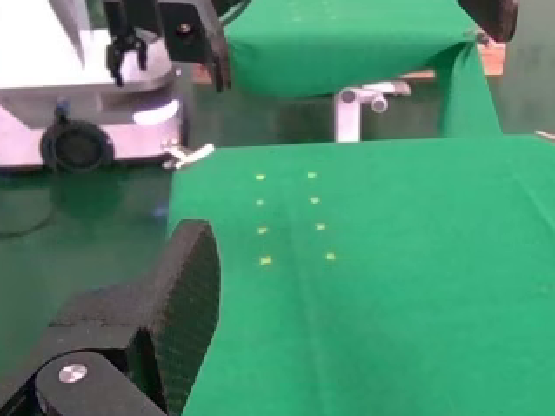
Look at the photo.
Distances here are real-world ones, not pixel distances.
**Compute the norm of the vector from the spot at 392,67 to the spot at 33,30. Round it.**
roughly 1.1 m

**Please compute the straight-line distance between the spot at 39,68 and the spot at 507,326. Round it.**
The distance is about 1.7 m.

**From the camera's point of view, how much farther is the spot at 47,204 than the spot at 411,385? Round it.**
by 1.5 m

